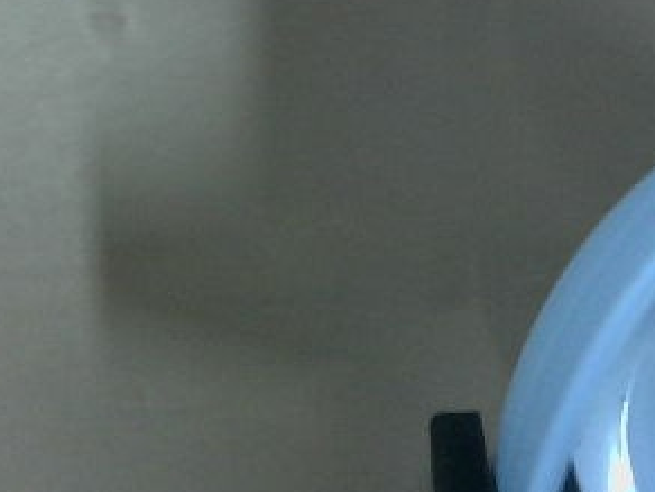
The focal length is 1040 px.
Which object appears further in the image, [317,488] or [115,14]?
[317,488]

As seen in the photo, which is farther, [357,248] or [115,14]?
[357,248]

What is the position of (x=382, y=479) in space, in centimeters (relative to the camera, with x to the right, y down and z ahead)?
(1.1, 4.7, 21.8)

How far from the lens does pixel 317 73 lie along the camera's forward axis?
187 millimetres

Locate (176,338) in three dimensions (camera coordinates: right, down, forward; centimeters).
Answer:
(-2.8, 1.7, 20.0)

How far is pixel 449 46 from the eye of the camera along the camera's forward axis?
18.9 cm

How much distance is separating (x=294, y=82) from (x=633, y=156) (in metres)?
0.070

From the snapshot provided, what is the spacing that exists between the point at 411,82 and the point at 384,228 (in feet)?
0.094

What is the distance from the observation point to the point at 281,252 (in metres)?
0.197

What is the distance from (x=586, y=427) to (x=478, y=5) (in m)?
0.078

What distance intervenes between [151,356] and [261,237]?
31 mm

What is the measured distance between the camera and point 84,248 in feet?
0.628

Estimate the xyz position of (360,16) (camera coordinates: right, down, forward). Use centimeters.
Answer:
(0.6, -4.1, 18.5)

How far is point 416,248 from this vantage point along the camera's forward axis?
20.2 cm

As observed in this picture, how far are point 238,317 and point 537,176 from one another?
0.064 metres

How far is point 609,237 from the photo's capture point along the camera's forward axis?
0.150 meters

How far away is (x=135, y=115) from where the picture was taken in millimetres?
185

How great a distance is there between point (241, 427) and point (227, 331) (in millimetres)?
21

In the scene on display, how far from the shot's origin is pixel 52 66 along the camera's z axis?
7.07 inches

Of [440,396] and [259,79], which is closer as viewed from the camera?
[259,79]

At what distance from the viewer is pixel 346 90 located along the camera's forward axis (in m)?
0.189
